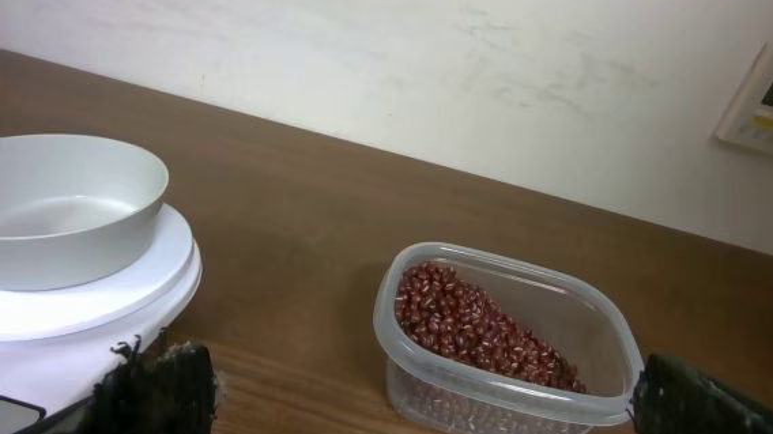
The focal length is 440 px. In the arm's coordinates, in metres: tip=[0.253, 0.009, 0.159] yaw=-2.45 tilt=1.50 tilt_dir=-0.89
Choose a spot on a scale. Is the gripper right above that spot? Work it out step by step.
Scale: pixel (64, 324)
Going straight down, the gripper lands: below the picture
Gap right in the picture ≈ -0.172 m
Gap up in the picture ≈ 0.107 m
Picture right, in the arm's axes = (cos(yaw), sin(yaw)) = (cos(-2.45), sin(-2.45)) = (-0.770, -0.638)
Picture up, in the arm's axes = (-sin(yaw), cos(yaw)) = (0.638, -0.770)
Move = gap right × picture right + gap up × picture up = -0.172 × (-0.770, -0.638) + 0.107 × (0.638, -0.770) = (0.201, 0.027) m
Target = tip + move = (0.253, 0.009) + (0.201, 0.027) = (0.454, 0.036) m
Distance to move = √(0.201² + 0.027²) = 0.203 m
Lined up (within 0.02 m)? 0.203 ≥ 0.02, so no
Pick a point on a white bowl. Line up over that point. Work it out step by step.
White bowl: pixel (83, 182)
Going straight down, the gripper lands: below the picture
Gap right in the picture ≈ -0.227 m
Gap up in the picture ≈ 0.209 m
Picture right, in the arm's axes = (cos(yaw), sin(yaw)) = (cos(-2.45), sin(-2.45)) = (-0.770, -0.638)
Picture up, in the arm's axes = (-sin(yaw), cos(yaw)) = (0.638, -0.770)
Move = gap right × picture right + gap up × picture up = -0.227 × (-0.770, -0.638) + 0.209 × (0.638, -0.770) = (0.308, -0.016) m
Target = tip + move = (0.253, 0.009) + (0.308, -0.016) = (0.561, -0.007) m
Distance to move = √(0.308² + (-0.016)²) = 0.308 m
Already lined up (within 0.02 m)? 0.308 ≥ 0.02, so no
